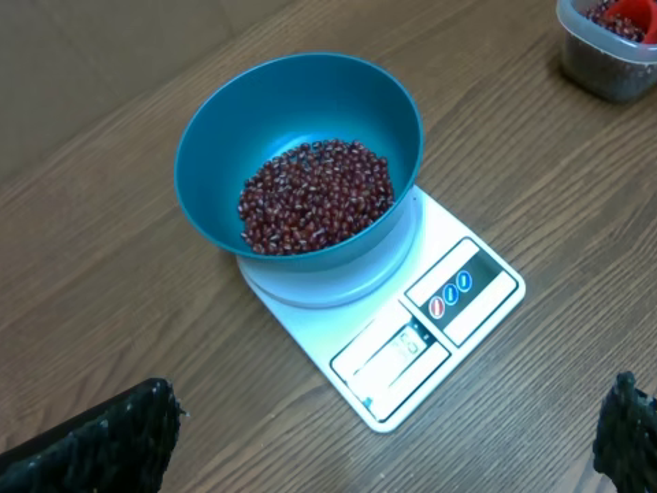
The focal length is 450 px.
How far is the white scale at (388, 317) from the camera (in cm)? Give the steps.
Physical size ~ 15.0 cm
Edge pixels: (306, 353), (447, 213)
Size in the image = sqrt((447 - 306)**2 + (353 - 213)**2) = 199 px
Depth = focal length * physical size / size in the image = 450 * 15.0 / 199 = 33.9 cm
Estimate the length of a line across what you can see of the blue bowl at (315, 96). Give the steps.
Physical size ~ 16.0 cm
Edge pixels: (191, 121), (406, 193)
Size in the image = sqrt((406 - 191)**2 + (193 - 121)**2) = 227 px
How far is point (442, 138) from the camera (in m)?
0.41
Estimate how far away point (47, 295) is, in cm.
38.1
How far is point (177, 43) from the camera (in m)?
0.48
